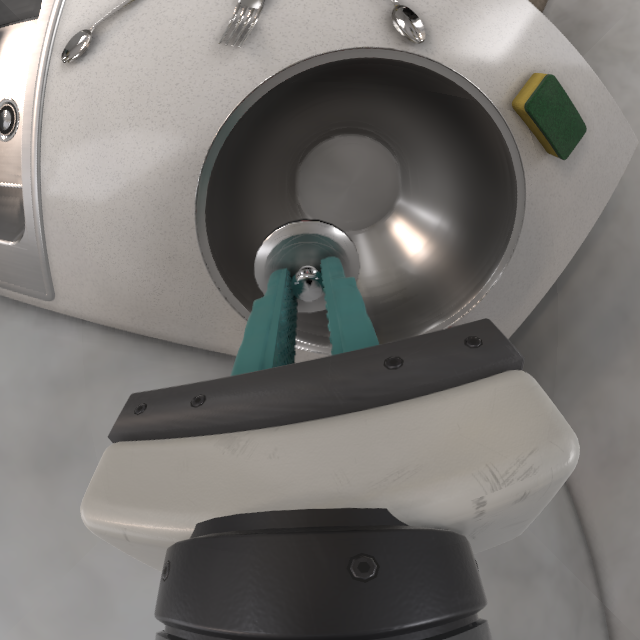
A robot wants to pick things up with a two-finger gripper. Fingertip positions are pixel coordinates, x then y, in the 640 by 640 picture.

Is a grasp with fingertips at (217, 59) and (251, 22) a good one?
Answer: No

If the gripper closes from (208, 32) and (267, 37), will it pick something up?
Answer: Yes

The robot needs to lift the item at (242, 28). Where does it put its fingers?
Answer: [[214, 30], [261, 38]]

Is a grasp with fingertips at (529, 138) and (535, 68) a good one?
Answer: Yes

